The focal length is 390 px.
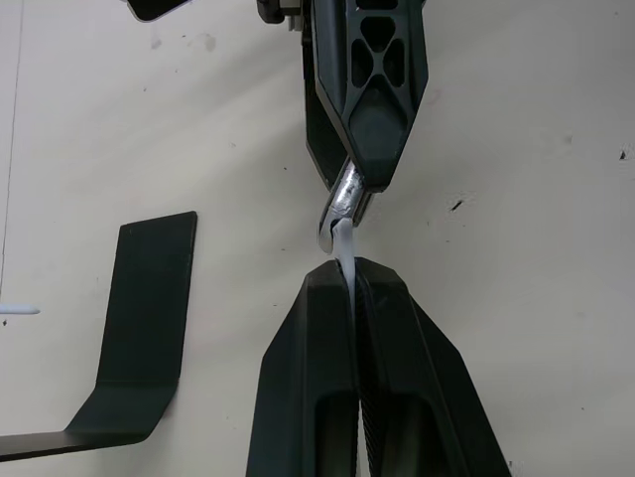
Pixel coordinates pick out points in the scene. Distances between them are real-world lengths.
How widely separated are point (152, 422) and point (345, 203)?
0.17 m

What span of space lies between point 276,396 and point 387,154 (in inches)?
2.33

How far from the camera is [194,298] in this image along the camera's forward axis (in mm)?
219

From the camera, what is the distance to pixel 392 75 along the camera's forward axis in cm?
9.4

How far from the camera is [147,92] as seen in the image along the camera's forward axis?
0.30m

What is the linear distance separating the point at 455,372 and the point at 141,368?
20.1 cm

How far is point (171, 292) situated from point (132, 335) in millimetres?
35

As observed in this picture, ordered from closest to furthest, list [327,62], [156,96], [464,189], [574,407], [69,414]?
[327,62] → [574,407] → [464,189] → [69,414] → [156,96]

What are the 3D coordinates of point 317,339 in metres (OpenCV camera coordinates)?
(0.000, 0.017, 0.065)

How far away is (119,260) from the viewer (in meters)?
0.26

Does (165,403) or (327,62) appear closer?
(327,62)

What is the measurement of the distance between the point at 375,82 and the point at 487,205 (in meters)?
0.10

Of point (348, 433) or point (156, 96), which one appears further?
point (156, 96)

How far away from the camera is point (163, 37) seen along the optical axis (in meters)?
0.32

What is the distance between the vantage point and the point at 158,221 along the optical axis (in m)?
0.25

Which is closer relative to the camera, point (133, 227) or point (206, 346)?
point (206, 346)

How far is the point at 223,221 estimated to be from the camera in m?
0.23

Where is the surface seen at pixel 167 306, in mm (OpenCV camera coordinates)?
(-85, 40, 225)

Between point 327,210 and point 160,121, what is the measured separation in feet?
0.75

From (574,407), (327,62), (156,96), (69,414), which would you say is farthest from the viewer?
(156,96)

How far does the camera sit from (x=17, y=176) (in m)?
0.34

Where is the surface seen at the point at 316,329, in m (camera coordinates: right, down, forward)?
(0.000, 0.016, 0.066)

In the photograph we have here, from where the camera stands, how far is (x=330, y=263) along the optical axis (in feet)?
0.30
